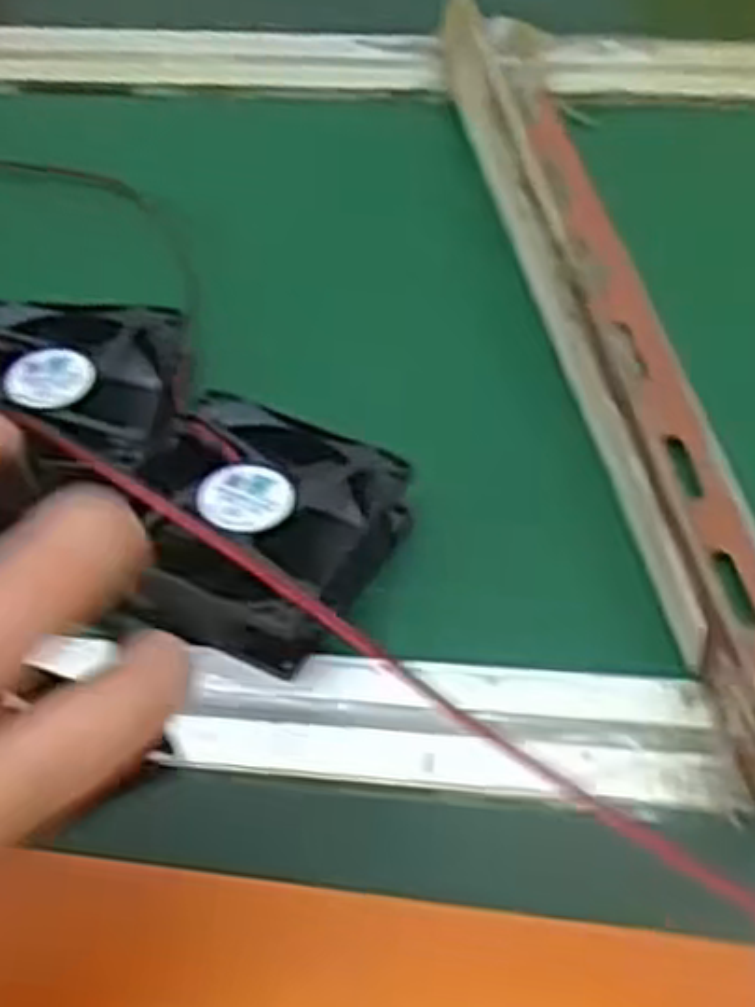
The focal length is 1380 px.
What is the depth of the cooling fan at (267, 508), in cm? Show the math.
Opposite edges: (139, 469), (391, 563)
Real size ≈ 8.5 cm
Apparent size = √((391 − 139)² + (563 − 469)²) = 269 px
Distance = focal length × real size ÷ apparent size = 1380 × 8.5 ÷ 269 = 43.6 cm
